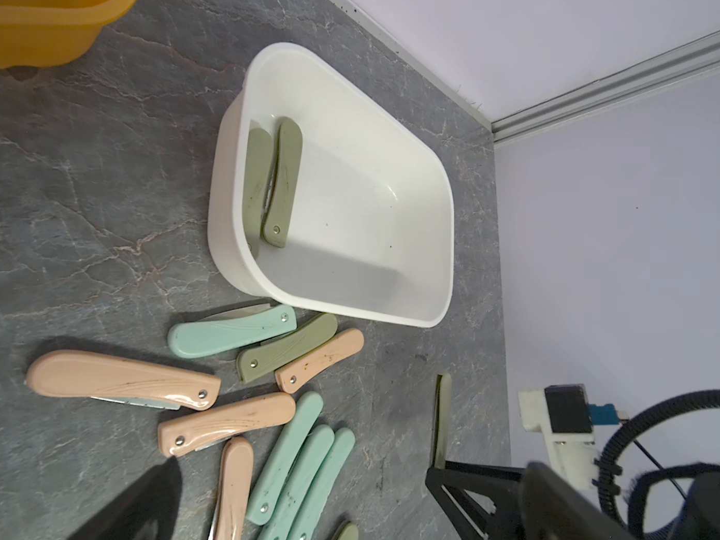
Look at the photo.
If the centre marker had to be moved to sit on the yellow bin seen at (5,29), should the marker go left or right?
left
To push the yellow bin seen at (5,29) off the farther of the photo's left and right edges, which side of it do I poke, left or right?
left
